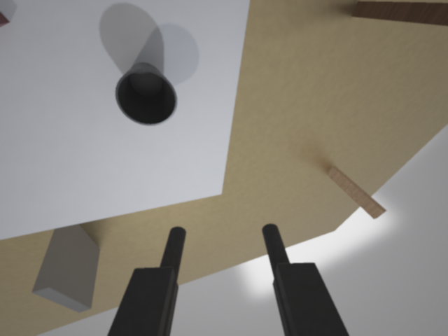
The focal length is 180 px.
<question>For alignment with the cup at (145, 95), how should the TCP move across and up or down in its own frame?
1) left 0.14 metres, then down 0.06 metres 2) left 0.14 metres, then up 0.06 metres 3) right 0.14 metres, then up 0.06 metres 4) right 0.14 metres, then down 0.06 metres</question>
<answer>2</answer>
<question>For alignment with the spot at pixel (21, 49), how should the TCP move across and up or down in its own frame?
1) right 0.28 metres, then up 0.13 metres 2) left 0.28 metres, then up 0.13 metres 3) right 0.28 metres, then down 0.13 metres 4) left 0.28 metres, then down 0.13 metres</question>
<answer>2</answer>
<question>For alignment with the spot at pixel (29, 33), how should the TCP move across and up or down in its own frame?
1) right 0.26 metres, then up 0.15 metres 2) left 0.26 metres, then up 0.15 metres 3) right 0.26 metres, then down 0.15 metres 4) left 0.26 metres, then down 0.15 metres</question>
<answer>2</answer>
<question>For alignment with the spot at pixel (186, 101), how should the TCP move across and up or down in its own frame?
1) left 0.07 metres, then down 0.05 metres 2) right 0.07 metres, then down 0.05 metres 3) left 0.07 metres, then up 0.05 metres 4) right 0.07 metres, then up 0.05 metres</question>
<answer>3</answer>
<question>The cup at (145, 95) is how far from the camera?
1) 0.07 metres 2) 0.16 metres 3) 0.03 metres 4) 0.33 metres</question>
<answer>4</answer>
